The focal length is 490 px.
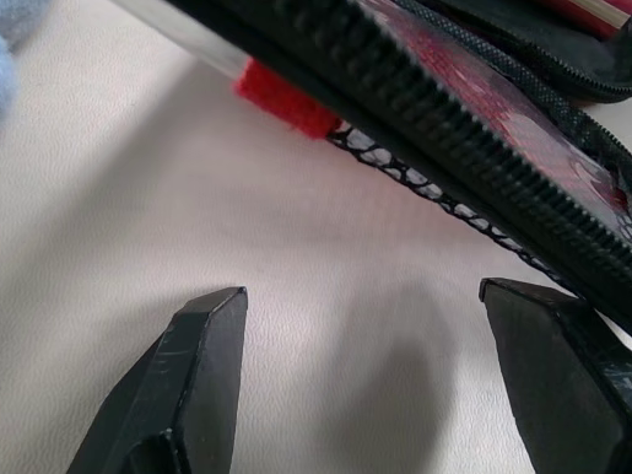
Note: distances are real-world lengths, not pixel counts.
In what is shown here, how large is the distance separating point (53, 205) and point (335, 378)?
78mm

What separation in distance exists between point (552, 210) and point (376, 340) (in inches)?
2.37

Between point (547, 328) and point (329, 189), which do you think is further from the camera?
point (329, 189)

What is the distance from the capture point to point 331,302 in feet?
0.379

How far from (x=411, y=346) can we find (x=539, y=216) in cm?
5.9

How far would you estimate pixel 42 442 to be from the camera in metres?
0.091

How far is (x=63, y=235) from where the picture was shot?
4.36 inches

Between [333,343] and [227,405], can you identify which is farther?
[333,343]

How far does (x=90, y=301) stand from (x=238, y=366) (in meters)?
0.038

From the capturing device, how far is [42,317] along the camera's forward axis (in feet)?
0.333

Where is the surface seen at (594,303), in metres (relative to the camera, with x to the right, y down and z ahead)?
(0.042, 0.010, 0.071)

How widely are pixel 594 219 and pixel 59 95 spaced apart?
0.421ft

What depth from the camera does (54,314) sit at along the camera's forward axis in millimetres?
102

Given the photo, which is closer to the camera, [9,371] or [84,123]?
[9,371]

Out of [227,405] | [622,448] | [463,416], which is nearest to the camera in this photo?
[622,448]

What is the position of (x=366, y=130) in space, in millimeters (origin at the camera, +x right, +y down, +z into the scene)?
(6, -13, 61)

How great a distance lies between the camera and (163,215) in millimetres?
118

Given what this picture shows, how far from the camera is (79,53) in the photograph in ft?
0.442

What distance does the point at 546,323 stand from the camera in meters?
0.077

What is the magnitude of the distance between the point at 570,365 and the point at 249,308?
0.067m

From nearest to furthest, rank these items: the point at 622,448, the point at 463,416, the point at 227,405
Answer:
the point at 622,448, the point at 227,405, the point at 463,416

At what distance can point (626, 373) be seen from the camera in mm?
64

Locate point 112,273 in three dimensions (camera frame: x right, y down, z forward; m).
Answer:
(-0.046, 0.008, 0.109)
